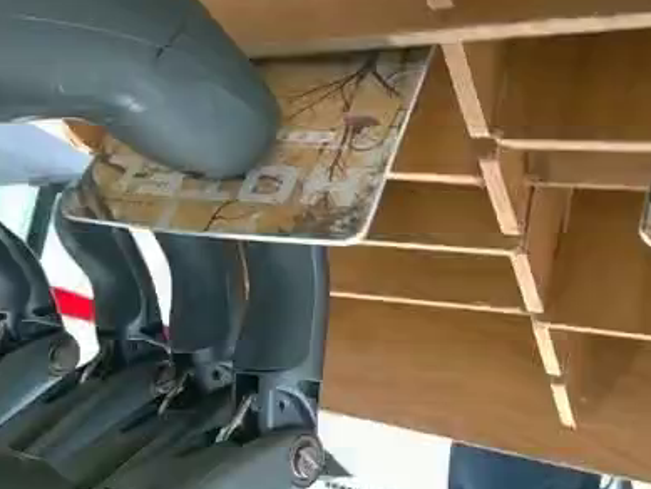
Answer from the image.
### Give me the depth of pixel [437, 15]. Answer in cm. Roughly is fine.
12 centimetres

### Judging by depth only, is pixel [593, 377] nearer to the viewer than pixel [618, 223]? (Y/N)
N

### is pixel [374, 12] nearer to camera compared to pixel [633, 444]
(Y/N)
Y

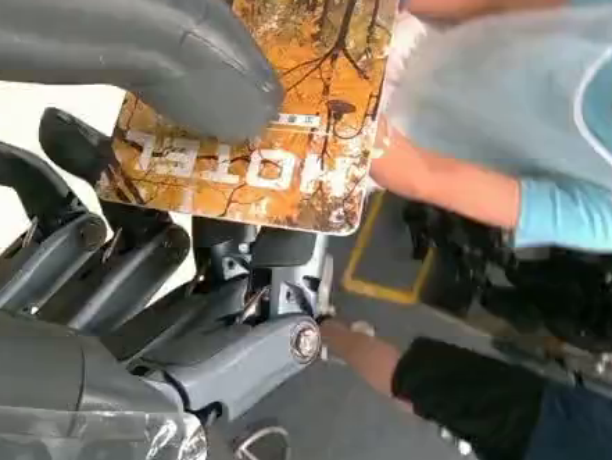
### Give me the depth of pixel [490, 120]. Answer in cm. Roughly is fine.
94 centimetres

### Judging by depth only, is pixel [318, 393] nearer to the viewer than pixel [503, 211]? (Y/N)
N

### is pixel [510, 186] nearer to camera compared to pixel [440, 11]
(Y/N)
Y

